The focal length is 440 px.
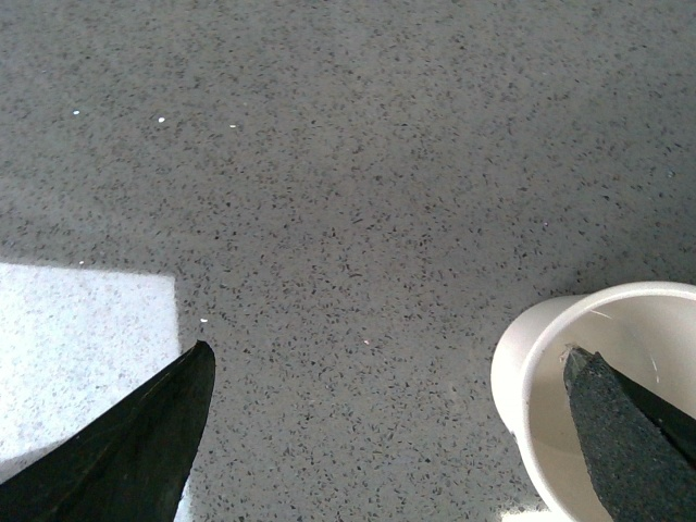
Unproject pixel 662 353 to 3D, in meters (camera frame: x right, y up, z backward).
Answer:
(0.155, -0.042, -0.210)

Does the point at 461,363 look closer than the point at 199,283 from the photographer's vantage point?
Yes

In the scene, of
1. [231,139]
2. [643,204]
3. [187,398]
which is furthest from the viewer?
[231,139]

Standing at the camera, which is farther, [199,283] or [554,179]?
[199,283]

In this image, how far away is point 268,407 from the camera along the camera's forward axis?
250 mm

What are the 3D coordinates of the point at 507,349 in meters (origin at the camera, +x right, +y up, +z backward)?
(0.074, -0.038, -0.199)

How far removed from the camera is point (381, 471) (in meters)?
0.238

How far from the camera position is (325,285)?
0.252m

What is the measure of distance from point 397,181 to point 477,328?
3.74 inches

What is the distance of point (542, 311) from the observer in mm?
191

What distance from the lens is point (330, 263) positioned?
0.828 feet

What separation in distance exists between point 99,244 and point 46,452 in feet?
0.439

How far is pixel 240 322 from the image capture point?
0.843 ft

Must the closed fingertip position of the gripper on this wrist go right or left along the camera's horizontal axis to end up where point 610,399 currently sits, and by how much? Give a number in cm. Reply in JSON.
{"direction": "right", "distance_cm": 4.3}

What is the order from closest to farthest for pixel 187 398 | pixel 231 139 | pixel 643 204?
pixel 187 398, pixel 643 204, pixel 231 139

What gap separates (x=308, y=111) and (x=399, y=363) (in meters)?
0.160

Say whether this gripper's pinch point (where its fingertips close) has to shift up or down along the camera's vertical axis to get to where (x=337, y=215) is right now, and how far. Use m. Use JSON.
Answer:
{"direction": "up", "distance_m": 0.051}

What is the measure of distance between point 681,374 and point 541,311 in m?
0.079

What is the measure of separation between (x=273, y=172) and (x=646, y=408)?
0.227 meters

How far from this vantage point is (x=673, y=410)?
7.7cm

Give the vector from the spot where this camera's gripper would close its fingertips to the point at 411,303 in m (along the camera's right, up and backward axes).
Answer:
(0.027, 0.001, -0.142)

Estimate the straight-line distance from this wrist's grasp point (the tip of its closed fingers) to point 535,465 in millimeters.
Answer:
78

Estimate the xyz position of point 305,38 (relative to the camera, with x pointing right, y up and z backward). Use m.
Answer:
(-0.027, 0.144, -0.272)

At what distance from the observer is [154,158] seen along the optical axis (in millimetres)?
278

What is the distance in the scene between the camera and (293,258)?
256 mm

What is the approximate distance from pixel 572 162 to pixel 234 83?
8.23 inches
